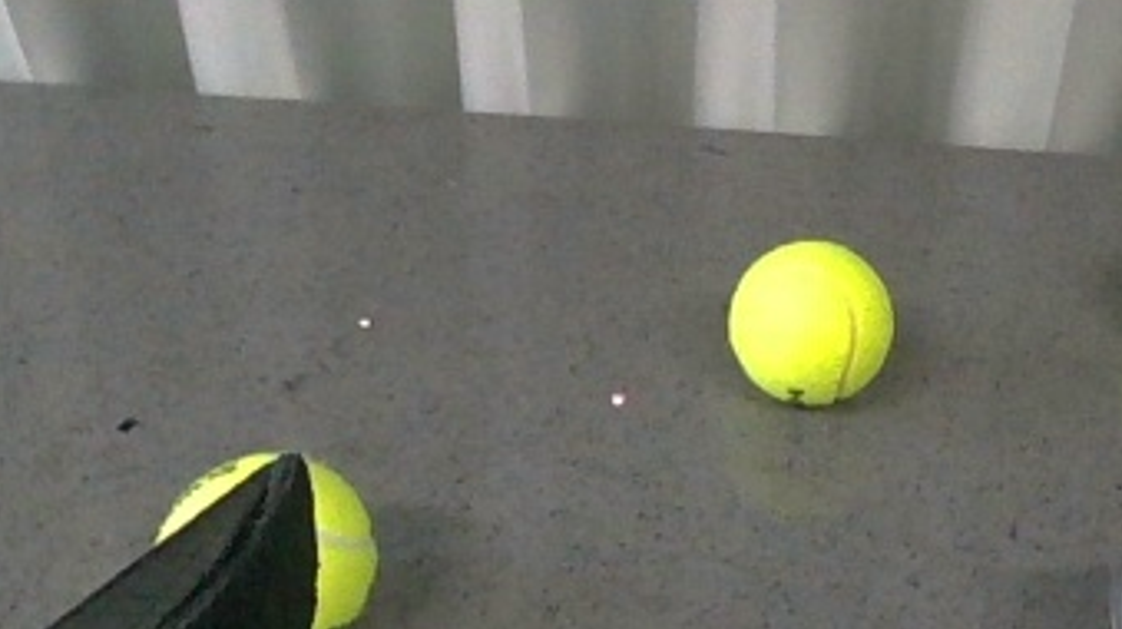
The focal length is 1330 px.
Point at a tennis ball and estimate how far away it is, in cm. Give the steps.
Location: (809, 326)
Edges: (753, 265), (868, 380)
Span in the image = sqrt((868 - 753)**2 + (380 - 265)**2) = 163 px
Physical span ~ 6.6 cm
Depth = focal length * physical span / span in the image = 1330 * 6.6 / 163 = 53.9 cm
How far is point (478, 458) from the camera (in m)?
0.516
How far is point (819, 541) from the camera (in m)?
0.488
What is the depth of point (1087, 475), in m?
0.527
